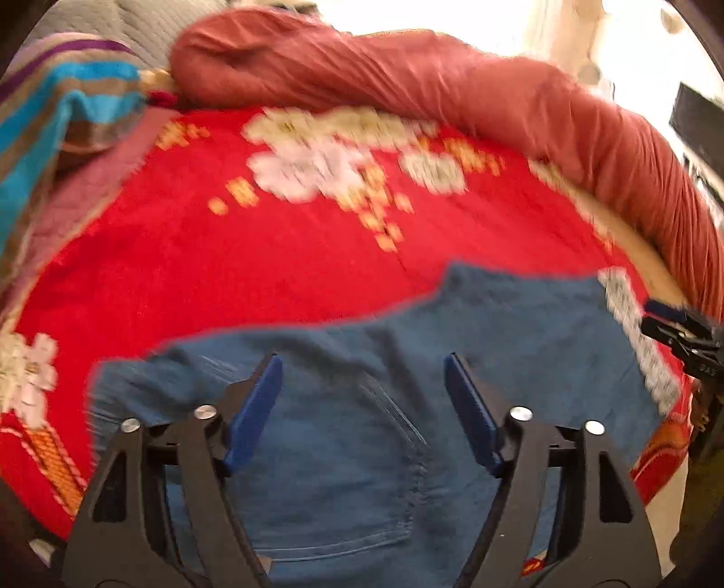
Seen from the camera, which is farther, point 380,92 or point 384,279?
point 380,92

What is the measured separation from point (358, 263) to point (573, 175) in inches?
26.05

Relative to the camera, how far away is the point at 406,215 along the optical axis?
0.29 metres

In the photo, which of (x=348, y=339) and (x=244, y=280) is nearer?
(x=348, y=339)

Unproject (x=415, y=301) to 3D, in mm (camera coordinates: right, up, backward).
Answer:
(40, -10, -204)

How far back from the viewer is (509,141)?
0.49 metres

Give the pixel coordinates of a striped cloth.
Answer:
[68, 104]

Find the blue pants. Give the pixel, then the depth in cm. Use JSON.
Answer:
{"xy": [344, 452], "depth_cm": 12.9}

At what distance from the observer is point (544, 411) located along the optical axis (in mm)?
159

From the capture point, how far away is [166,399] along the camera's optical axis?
0.331 ft

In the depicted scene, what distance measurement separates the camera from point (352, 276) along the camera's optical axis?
22.8 centimetres

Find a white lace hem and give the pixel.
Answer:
(638, 339)

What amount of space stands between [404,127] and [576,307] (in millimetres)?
442

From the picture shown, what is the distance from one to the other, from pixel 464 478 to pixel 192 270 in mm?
257

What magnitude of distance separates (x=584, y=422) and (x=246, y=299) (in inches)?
11.39

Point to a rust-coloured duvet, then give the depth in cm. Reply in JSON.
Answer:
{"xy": [430, 86], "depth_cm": 44.9}

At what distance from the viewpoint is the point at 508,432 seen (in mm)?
65

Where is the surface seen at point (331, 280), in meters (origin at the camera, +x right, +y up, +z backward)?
(-0.024, 0.007, -0.223)

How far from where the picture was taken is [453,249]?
0.890 ft

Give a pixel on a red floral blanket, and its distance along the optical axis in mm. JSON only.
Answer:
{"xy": [253, 267], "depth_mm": 222}

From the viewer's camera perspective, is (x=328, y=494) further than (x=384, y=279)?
No

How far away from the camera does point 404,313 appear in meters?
0.20
